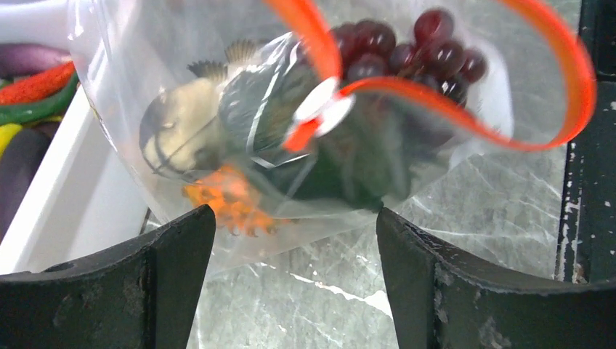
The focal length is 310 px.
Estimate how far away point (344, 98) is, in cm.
11.8
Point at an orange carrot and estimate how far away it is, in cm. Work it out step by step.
Position in the image: (26, 91)
Edge pixels: (33, 76), (42, 99)
Apparent size = √((42 − 33)² + (99 − 76)²) = 25 px
Physical size ≈ 2.9 cm
Depth = focal length × physical size ÷ apparent size = 310 × 2.9 ÷ 25 = 36.0 cm
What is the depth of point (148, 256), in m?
0.09
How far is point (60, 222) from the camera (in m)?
0.25
